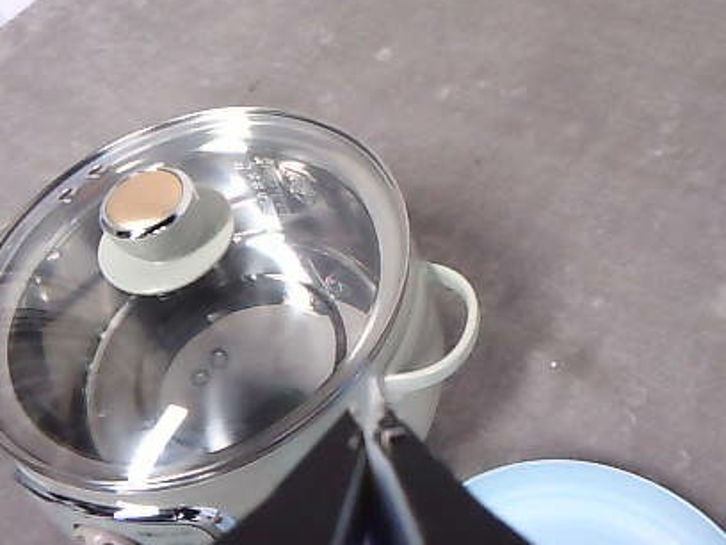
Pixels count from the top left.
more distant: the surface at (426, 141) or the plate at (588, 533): surface at (426, 141)
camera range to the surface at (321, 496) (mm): 97
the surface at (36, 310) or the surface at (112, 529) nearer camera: surface at (112, 529)
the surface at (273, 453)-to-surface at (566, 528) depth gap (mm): 90
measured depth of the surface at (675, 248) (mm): 498
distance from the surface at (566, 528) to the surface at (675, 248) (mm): 193
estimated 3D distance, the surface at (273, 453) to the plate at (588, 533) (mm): 182
